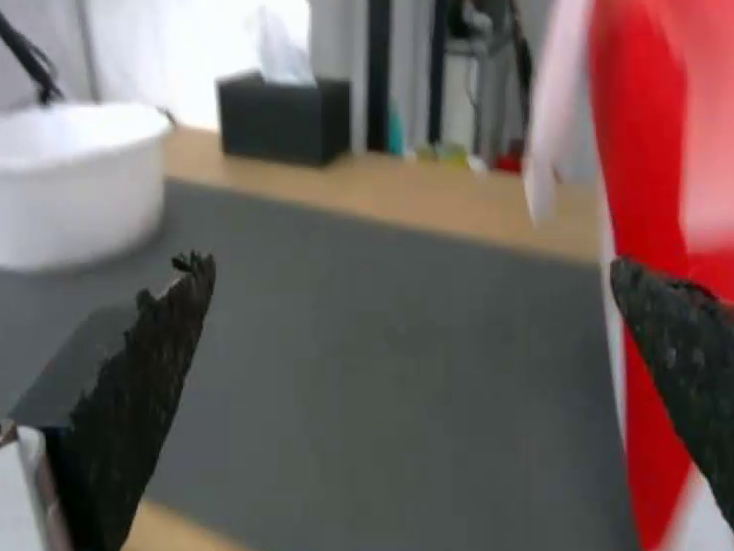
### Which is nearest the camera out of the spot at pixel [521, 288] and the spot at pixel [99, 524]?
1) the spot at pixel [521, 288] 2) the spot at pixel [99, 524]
2

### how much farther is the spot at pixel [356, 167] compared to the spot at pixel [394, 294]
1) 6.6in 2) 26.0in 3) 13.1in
3

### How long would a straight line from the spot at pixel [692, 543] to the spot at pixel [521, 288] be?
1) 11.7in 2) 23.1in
1

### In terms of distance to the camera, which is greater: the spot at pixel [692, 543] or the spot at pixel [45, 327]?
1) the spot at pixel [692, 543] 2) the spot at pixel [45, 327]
2

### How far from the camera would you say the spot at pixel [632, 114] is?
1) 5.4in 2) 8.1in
2

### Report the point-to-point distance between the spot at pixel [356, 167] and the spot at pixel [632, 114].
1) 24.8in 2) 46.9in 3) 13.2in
1

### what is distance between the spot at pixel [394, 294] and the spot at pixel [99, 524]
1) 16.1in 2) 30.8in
1

